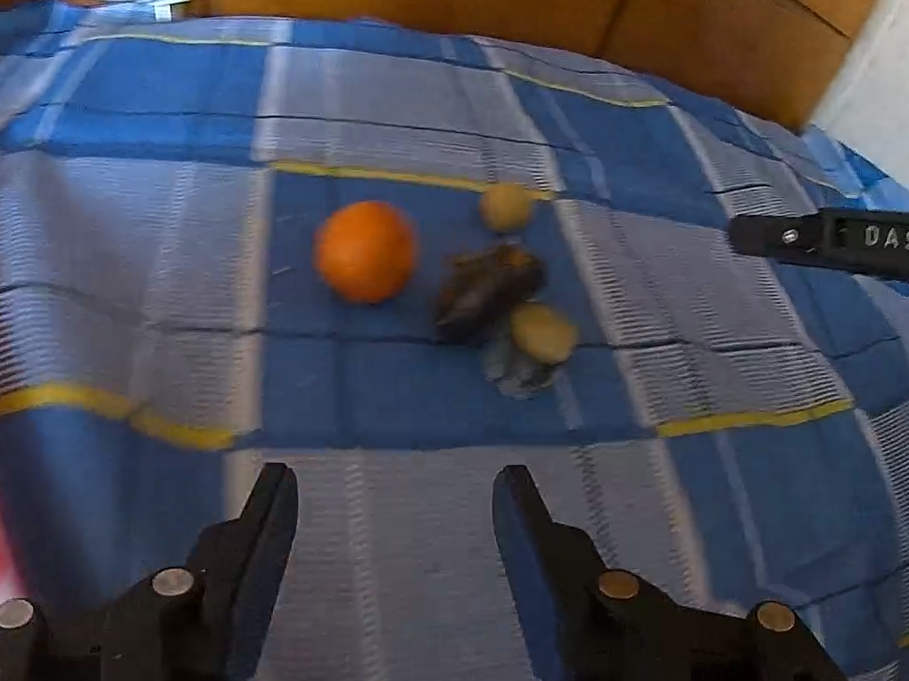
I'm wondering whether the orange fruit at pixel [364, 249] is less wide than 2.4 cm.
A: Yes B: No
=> B
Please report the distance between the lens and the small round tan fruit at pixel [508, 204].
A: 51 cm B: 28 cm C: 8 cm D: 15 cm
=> B
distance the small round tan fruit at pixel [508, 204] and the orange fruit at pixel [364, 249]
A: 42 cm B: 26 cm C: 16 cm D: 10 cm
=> D
